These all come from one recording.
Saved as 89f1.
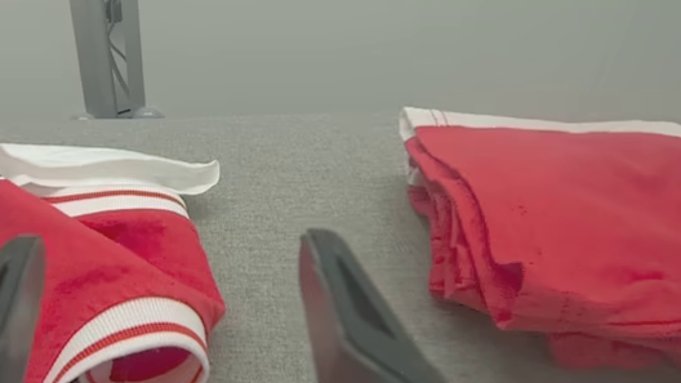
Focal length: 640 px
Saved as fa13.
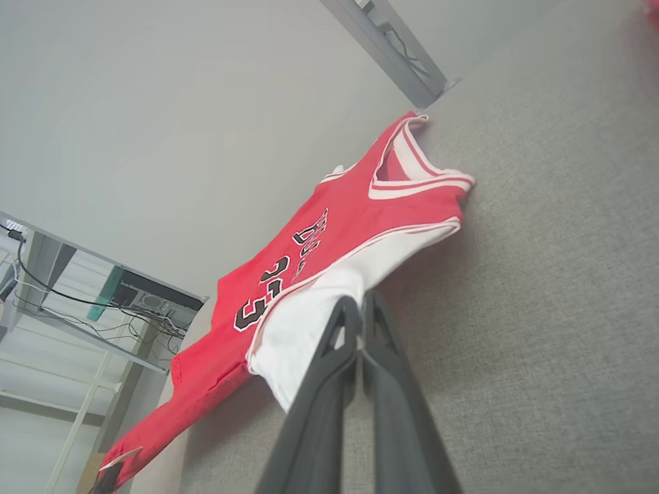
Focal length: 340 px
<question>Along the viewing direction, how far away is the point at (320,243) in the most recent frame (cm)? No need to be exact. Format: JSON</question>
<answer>{"estimate_cm": 33}</answer>
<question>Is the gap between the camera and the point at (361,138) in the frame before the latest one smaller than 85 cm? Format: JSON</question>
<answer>{"estimate": true}</answer>
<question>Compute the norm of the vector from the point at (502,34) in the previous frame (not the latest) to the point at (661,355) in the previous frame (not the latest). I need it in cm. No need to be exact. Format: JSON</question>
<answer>{"estimate_cm": 54}</answer>
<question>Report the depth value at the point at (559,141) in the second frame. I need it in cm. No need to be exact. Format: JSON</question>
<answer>{"estimate_cm": 20}</answer>
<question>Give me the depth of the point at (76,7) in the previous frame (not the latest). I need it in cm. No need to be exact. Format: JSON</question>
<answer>{"estimate_cm": 63}</answer>
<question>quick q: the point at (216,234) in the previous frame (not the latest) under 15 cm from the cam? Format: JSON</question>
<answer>{"estimate": false}</answer>
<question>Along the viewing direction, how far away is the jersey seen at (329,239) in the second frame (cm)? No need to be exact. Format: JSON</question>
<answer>{"estimate_cm": 31}</answer>
